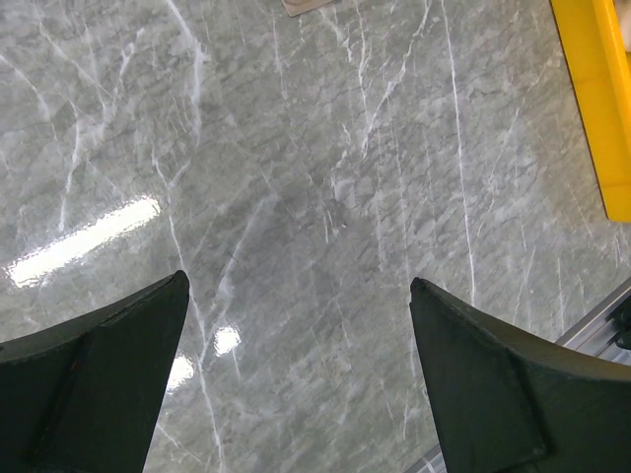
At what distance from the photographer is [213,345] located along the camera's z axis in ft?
1.073

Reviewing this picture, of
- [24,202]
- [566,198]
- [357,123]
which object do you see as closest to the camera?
[24,202]

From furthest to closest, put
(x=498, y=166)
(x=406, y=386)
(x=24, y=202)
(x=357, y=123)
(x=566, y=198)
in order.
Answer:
(x=566, y=198)
(x=498, y=166)
(x=406, y=386)
(x=357, y=123)
(x=24, y=202)

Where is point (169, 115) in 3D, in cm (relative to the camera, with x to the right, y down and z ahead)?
(-11.7, -9.9, 31.0)

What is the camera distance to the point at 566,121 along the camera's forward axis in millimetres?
449

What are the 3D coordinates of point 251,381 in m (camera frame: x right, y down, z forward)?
(-0.055, 0.126, 0.339)

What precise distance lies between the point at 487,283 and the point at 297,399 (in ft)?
0.772

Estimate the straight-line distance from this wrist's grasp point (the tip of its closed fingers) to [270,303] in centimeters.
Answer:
19.9

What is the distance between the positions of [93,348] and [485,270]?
40.5cm

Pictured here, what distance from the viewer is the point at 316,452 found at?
1.184 feet

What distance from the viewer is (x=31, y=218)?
281 mm

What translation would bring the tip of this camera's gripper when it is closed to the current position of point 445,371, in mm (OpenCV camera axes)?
(43, 20, -42)

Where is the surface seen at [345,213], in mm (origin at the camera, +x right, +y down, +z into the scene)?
(29, -24, 362)

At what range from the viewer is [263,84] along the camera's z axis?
0.333m

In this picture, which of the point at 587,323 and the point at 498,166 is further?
the point at 587,323

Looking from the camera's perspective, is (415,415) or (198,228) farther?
(415,415)

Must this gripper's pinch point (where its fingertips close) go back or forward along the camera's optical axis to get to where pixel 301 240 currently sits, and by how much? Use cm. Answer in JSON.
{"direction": "forward", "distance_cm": 20.0}

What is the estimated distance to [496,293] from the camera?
421 mm

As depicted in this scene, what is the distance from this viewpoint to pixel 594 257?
0.471 meters

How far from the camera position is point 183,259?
31.7 centimetres

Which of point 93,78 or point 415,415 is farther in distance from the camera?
point 415,415

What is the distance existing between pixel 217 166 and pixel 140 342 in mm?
234

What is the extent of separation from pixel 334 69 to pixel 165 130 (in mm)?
161

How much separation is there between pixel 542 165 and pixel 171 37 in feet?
1.335

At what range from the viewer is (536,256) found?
0.440 metres

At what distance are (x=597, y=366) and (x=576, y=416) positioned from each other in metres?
0.018

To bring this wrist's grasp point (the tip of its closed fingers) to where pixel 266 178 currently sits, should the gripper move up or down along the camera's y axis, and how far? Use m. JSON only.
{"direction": "up", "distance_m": 0.070}
